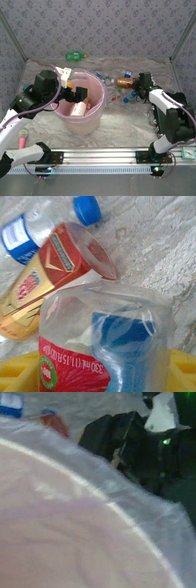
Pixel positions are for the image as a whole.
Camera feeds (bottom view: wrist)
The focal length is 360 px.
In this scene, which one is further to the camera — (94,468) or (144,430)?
(144,430)

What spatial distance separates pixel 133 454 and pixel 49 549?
0.775 feet

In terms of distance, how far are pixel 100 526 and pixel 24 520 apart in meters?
0.048

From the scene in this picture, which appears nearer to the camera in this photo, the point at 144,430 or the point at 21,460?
the point at 21,460

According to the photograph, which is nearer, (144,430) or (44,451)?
(44,451)

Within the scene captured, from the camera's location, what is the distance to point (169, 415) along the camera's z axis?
0.483m

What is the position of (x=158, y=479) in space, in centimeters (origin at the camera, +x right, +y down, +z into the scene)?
(6.9, -1.2, 44.5)

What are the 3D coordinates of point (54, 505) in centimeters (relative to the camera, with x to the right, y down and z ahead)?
(-2.5, 0.9, 20.4)

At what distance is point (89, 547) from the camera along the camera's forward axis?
0.721 ft

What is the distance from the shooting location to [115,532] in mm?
205

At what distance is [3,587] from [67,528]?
0.111 meters

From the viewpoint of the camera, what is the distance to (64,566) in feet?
0.787

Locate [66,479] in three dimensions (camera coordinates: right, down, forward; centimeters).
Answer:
(-1.7, -0.6, 19.3)

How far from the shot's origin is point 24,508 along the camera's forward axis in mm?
210

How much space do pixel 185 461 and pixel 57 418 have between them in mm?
249

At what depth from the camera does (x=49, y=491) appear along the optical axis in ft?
0.647

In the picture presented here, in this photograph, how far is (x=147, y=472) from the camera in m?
0.446

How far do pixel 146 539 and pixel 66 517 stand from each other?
0.154 ft

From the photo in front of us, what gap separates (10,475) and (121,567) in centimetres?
8.2

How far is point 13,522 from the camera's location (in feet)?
0.729

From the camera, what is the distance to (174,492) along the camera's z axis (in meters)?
0.616
